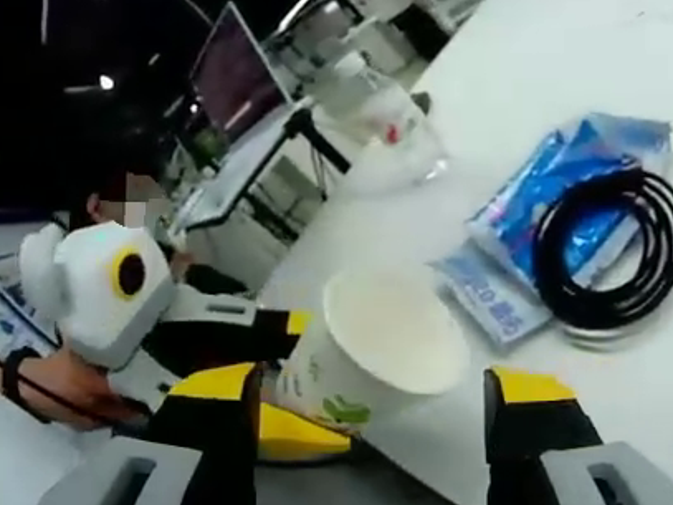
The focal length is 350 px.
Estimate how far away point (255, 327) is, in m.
0.20
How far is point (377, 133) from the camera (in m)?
0.41
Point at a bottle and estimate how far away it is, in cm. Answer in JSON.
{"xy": [371, 106], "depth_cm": 38.5}
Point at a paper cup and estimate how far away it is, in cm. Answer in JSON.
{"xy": [386, 350], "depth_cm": 11.9}
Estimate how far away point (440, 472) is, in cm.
17.2
